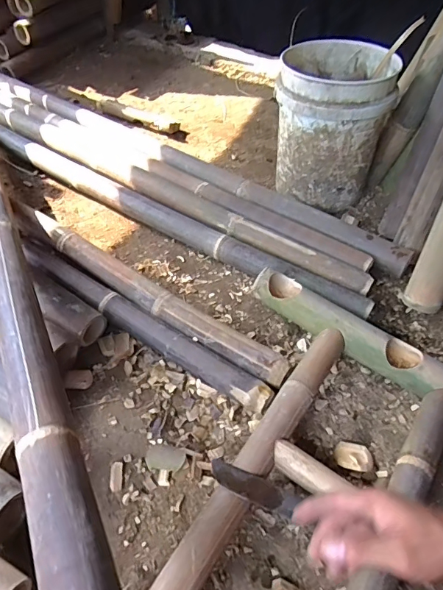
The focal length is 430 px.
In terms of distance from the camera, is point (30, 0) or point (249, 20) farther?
point (249, 20)

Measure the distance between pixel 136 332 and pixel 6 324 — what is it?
267 mm

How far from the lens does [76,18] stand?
66.29 inches

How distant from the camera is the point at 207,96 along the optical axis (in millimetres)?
1658

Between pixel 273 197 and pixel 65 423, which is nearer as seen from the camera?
pixel 65 423

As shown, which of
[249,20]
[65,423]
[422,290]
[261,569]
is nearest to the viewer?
[65,423]

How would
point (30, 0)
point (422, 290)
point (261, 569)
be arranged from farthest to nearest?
point (30, 0) → point (422, 290) → point (261, 569)

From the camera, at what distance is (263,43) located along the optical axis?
1933 millimetres

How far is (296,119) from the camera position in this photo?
42.07 inches

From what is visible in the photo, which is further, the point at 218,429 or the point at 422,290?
the point at 422,290

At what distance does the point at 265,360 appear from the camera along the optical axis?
2.714ft

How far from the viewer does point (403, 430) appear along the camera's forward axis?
2.670ft

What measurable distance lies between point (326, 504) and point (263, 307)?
0.617 m

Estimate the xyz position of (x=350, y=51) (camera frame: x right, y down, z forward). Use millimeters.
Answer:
(333, -628, 1118)

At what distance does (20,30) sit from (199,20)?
0.856 meters

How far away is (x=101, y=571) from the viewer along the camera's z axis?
1.380 feet

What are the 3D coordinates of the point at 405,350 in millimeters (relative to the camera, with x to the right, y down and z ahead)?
(364, 110, 857)

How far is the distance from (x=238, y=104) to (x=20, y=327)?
1.254m

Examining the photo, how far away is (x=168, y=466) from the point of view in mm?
749

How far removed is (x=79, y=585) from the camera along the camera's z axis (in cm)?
40.3

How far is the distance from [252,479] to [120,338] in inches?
16.12

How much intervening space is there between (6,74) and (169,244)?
102.1cm

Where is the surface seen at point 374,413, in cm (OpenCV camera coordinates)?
(29.5, 22.9, 83.5)
